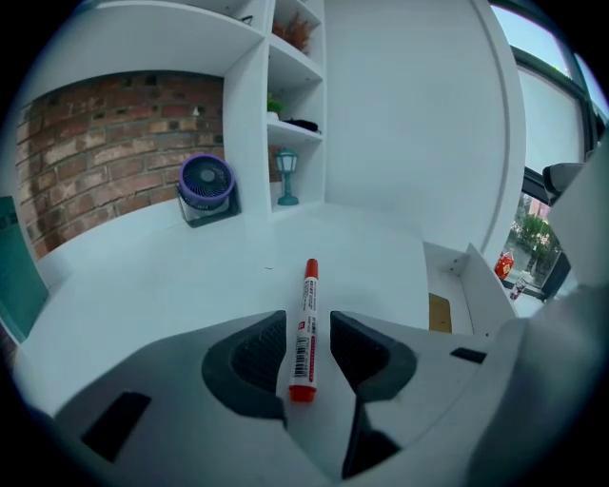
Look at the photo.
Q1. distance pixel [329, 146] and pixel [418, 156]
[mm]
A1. Straight line: 388 millimetres.

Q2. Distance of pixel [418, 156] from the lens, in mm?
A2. 430 millimetres or so.

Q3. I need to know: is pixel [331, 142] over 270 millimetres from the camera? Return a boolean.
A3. true

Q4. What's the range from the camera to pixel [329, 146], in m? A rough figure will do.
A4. I'd say 0.60 metres.

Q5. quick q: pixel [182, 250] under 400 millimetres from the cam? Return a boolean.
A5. true

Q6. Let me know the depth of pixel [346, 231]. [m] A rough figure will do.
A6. Depth: 0.31 metres.

